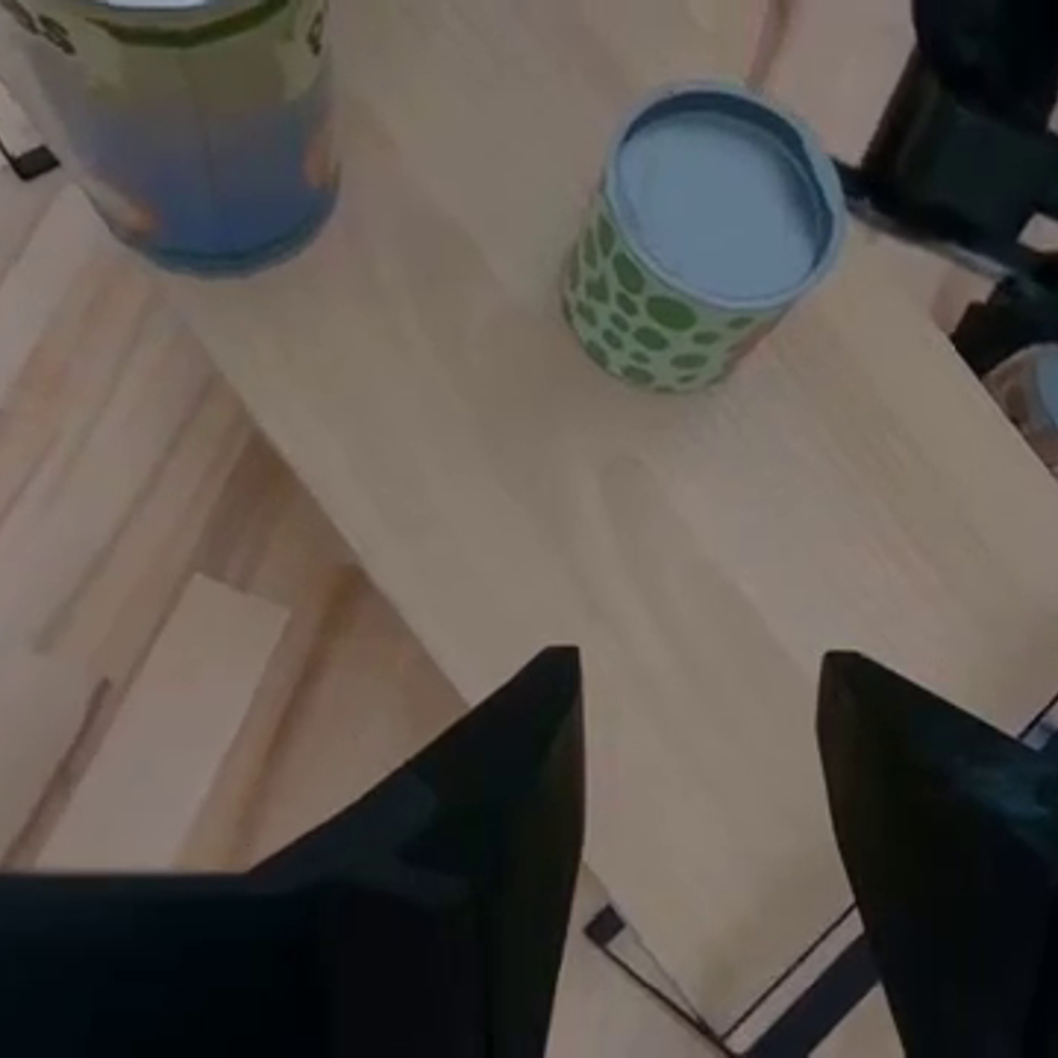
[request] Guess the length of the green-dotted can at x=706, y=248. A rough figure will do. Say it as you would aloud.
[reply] Eight centimetres.
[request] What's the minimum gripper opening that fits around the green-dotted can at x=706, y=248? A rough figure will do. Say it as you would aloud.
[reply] Six centimetres.
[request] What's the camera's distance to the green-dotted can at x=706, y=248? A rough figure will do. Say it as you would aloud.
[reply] Twenty-four centimetres.
